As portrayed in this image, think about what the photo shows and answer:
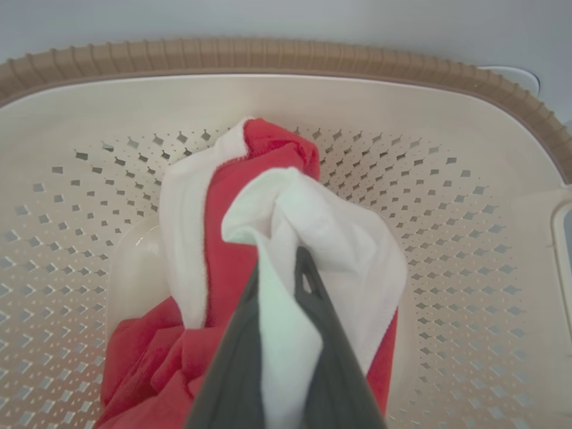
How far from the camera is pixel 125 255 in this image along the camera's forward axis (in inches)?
9.30

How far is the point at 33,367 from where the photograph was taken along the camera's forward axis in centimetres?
17.8

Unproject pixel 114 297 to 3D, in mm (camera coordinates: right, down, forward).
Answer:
(-137, 66, 232)

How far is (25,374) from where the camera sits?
0.563 feet

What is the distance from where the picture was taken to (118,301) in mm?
233

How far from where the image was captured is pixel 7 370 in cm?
16.0

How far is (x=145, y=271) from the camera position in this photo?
9.46 inches

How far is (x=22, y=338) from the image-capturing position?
0.17m

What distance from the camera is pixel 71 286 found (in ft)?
0.69

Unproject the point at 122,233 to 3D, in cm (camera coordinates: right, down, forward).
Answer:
(-13.0, 1.5, 23.1)

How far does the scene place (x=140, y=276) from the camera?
0.24 metres
